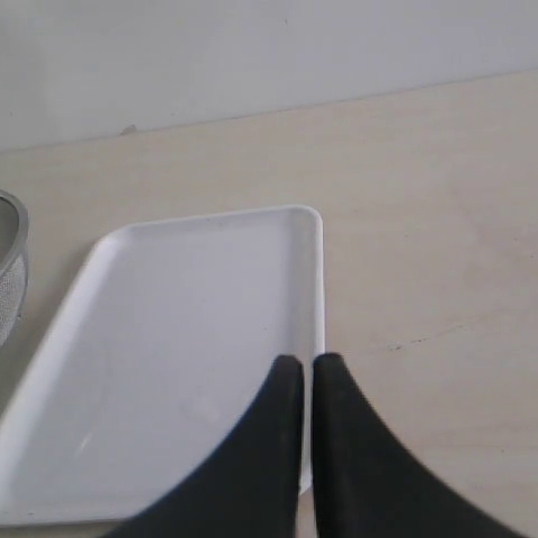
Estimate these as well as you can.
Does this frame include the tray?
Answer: Yes
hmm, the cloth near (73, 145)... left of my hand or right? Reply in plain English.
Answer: I can't spot any cloth.
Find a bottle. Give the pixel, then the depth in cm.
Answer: I can't find the bottle in this picture.
